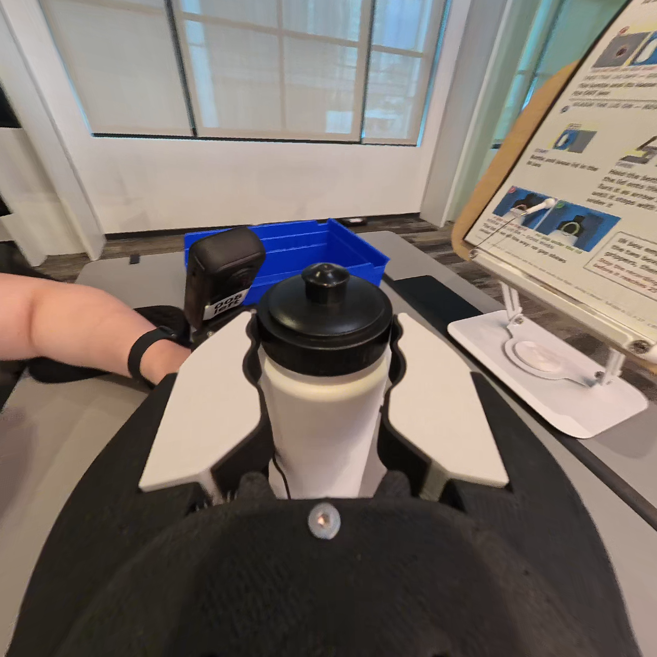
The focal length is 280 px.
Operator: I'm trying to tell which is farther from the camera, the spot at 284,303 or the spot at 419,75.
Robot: spot at 419,75
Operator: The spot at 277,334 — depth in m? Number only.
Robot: 0.12
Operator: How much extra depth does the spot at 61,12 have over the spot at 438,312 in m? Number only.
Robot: 1.20
